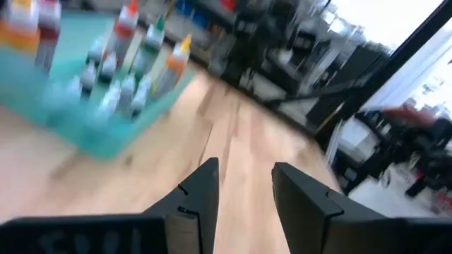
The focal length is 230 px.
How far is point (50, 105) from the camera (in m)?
0.232
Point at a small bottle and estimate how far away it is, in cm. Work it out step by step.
Pixel: (146, 56)
Edge pixels: (136, 76), (163, 21)
Apparent size = sqrt((163 - 136)^2 + (76 - 21)^2) = 61 px
True size: about 10.6 cm
Depth = focal length * true size / apparent size = 230 * 10.6 / 61 = 40.0 cm
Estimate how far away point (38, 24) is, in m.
0.235
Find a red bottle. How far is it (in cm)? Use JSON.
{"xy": [54, 11], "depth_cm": 25.4}
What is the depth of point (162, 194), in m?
0.261
